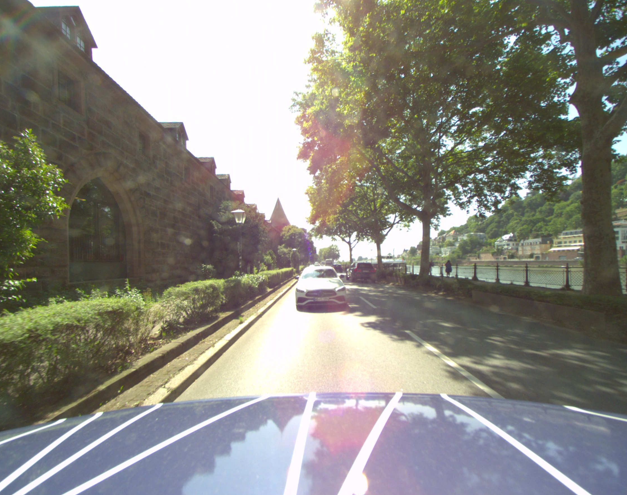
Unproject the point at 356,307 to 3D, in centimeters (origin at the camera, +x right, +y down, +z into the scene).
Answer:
(158, 224, 937)

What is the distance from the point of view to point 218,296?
616cm

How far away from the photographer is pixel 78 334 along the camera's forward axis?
2.58 meters

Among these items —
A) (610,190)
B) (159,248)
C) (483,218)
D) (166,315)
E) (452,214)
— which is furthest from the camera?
(452,214)

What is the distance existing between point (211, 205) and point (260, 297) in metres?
13.1

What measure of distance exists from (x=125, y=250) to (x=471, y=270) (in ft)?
76.5

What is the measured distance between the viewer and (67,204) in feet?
28.1

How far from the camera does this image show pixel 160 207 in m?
13.8

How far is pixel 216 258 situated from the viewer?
18.8 meters

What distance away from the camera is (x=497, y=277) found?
54.4ft

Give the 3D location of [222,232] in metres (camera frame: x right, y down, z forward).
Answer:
(-6.55, -1.02, 18.47)

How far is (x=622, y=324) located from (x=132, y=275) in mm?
16008

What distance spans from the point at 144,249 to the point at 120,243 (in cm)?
99

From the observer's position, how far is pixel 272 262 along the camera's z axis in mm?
36963

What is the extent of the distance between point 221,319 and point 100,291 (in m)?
5.18

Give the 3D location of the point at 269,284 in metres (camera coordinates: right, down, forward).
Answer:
(-2.33, 1.96, 13.40)

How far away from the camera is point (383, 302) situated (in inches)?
416

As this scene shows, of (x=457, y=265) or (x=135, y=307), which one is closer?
(x=135, y=307)

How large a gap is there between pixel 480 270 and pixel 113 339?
2107 cm

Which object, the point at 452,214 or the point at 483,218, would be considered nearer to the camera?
the point at 483,218

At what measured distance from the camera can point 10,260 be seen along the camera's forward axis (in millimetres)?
4953

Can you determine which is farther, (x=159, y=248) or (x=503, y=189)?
(x=503, y=189)

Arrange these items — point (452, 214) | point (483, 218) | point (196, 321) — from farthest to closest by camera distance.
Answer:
point (452, 214) > point (483, 218) > point (196, 321)
